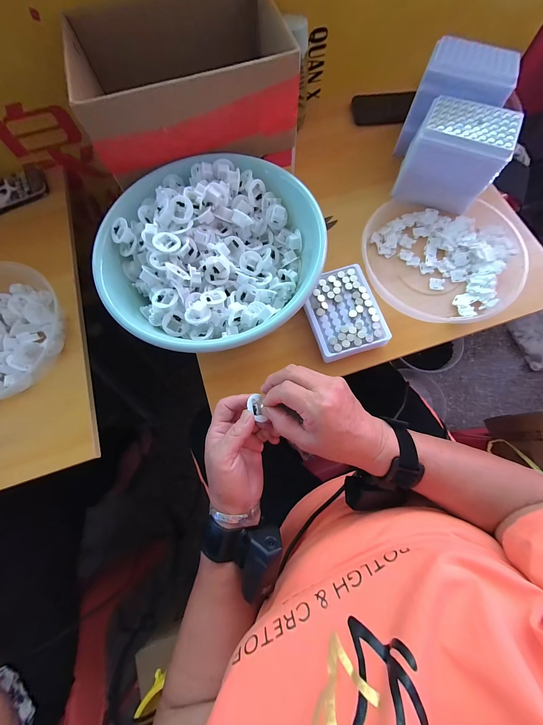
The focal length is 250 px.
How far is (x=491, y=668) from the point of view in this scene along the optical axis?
143mm

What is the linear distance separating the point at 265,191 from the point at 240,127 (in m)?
0.096

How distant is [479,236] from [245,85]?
1.432 feet

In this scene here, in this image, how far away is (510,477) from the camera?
0.274 m

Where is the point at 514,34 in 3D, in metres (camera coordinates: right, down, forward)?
(0.597, -0.804, 0.616)

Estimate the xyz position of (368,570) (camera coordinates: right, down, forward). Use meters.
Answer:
(0.083, 0.177, 0.214)

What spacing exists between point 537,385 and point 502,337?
20.0cm

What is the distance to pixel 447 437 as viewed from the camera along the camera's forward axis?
0.459 m

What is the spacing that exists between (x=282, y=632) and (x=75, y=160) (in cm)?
91.3

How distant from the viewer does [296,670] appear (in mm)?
182

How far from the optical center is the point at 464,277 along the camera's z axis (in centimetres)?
42.9

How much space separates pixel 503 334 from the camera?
971 millimetres

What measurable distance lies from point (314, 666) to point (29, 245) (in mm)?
1153

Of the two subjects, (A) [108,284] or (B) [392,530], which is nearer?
(B) [392,530]

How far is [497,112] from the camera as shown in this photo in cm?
39.2

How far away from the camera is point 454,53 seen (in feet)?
1.342

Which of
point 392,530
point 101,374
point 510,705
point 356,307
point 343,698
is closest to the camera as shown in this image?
point 510,705

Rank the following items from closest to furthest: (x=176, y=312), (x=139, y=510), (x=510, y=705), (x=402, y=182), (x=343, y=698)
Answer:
(x=510, y=705)
(x=343, y=698)
(x=176, y=312)
(x=402, y=182)
(x=139, y=510)

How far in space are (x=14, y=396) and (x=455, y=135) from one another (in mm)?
817

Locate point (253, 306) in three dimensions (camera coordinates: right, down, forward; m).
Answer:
(-0.026, -0.079, 0.357)

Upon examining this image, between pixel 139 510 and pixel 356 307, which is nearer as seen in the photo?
pixel 356 307

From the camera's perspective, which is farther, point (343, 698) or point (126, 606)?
point (126, 606)

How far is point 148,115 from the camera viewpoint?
33.3 centimetres
